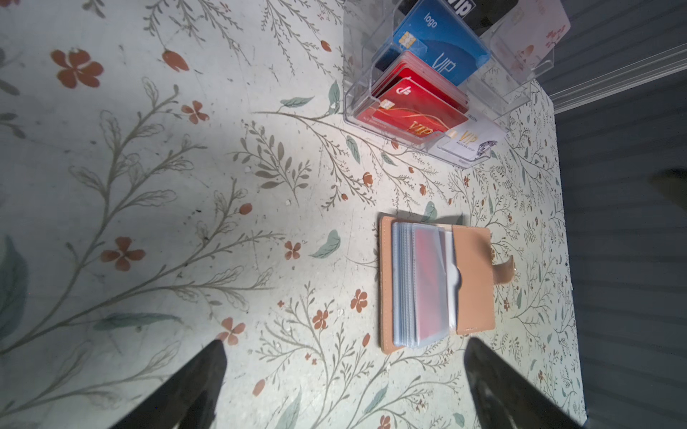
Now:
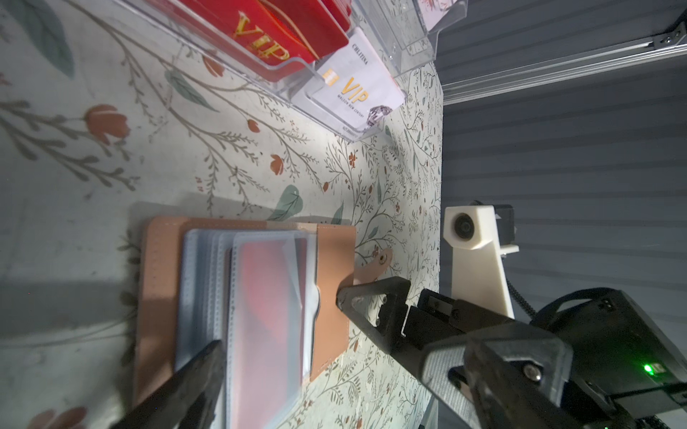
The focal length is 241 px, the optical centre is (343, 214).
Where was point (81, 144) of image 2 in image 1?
[362, 188]
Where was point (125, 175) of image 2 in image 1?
[372, 199]
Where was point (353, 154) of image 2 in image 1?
[467, 177]
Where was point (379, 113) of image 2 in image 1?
[486, 145]
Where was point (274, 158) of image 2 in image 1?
[421, 186]
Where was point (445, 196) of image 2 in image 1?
[572, 208]
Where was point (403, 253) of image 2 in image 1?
[521, 260]
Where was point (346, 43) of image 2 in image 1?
[466, 119]
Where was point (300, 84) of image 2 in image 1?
[434, 142]
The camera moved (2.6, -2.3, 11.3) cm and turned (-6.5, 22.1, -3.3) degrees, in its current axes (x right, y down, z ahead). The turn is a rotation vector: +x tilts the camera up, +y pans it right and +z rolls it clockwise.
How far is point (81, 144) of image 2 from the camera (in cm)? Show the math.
Match in image 1: (362, 188)
Lens distortion: small
Without the rotation = (362, 188) rotated by (6.5, -22.1, 3.3) degrees = (268, 156)
Disparity in x = 268 − 81 = 187 px
Pixels from centre = 268 − 343 = -75 px
Depth = (focal length × move right − pixels from centre × move ahead) / disparity = (241 × 2.6 − (-75) × 11.3) / 187 = (626.6 − (-847.5)) / 187 = 1474.1 / 187 = 7.9 cm
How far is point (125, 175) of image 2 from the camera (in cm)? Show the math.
Match in image 1: (372, 199)
Lens distortion: small
Without the rotation = (372, 199) rotated by (6.5, -22.1, 3.3) degrees = (279, 169)
Disparity in x = 279 − 125 = 154 px
Pixels from centre = 279 − 343 = -64 px
Depth = (focal length × move right − pixels from centre × move ahead) / disparity = (241 × 2.6 − (-64) × 11.3) / 154 = (626.6 − (-723.2)) / 154 = 1349.8 / 154 = 8.8 cm
